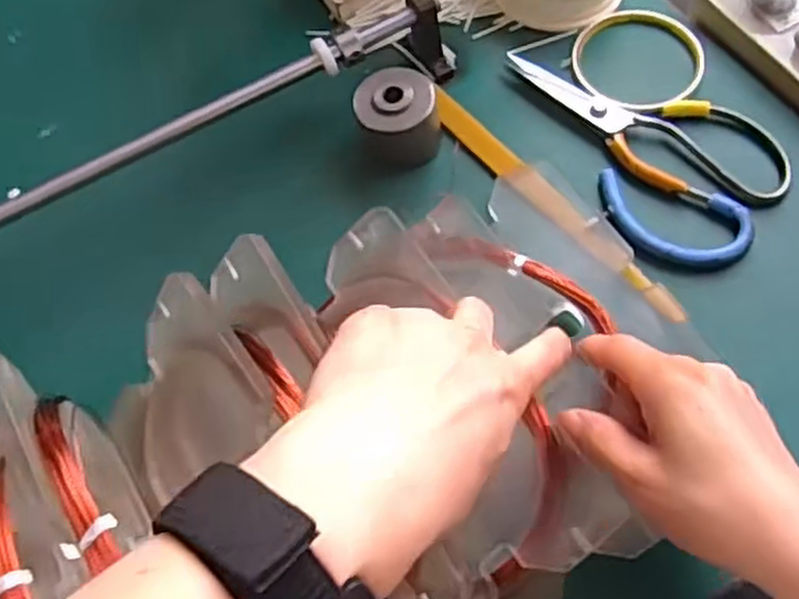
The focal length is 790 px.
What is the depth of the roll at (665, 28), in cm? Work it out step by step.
Opposite edges: (569, 60), (705, 60)
Physical size ≈ 8.9 cm
Size in pixels = 705 - 569 = 136 px
Distance = focal length × physical size / size in pixels = 790 × 8.9 / 136 = 51.7 cm
